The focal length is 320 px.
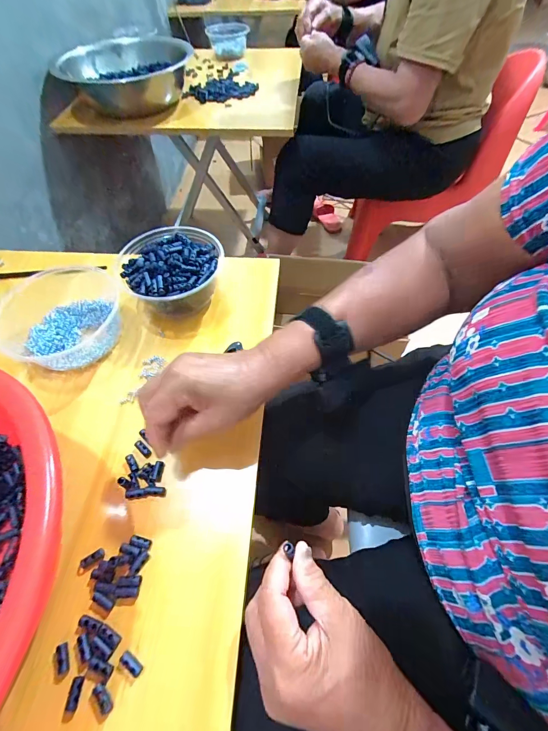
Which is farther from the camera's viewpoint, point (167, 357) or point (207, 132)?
point (207, 132)

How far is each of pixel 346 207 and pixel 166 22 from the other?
0.940 meters

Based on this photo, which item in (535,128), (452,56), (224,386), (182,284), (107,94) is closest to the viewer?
(224,386)

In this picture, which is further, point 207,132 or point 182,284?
point 207,132

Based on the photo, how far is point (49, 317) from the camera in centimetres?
41.8

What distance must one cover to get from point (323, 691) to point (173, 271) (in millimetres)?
390

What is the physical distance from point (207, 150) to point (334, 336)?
934 mm

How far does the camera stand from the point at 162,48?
2.470 ft

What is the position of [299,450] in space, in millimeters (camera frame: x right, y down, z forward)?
(30, 97, 371)

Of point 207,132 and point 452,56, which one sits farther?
point 207,132

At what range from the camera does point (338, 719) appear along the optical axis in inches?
7.80

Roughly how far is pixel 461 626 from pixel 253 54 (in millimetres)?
1404

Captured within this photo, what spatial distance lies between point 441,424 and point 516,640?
143mm

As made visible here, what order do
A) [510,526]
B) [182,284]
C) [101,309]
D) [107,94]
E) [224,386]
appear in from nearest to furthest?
[510,526]
[224,386]
[182,284]
[101,309]
[107,94]

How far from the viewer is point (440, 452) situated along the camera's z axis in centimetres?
27.0

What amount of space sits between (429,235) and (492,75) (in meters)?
0.782

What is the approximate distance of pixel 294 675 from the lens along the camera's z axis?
19.9 centimetres

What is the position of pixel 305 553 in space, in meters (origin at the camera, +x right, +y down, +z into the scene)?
(0.025, 0.148, 0.254)

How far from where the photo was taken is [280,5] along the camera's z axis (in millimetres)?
1263

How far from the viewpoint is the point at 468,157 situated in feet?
2.849

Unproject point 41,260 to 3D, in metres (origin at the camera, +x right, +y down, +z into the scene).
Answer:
(-0.354, -0.159, 0.493)

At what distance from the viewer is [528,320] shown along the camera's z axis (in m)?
0.191

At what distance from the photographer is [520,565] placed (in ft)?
0.631
